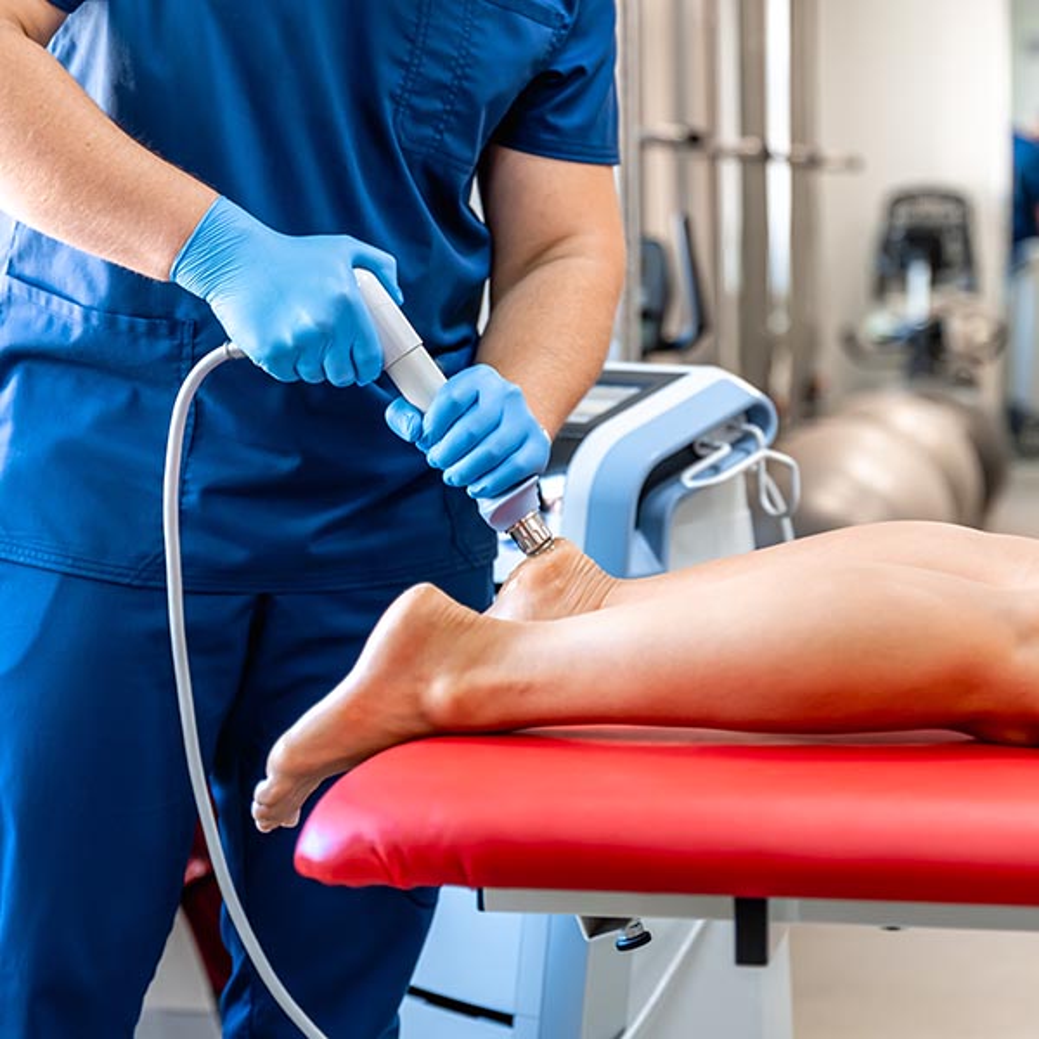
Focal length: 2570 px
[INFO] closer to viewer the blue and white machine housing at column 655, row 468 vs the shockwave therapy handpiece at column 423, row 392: shockwave therapy handpiece
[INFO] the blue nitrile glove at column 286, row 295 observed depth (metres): 1.805
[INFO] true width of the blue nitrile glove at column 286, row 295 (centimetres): 10.2
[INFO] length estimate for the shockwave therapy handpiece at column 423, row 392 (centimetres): 24.4
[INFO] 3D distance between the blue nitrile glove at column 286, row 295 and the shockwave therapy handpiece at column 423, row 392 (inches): 5.0
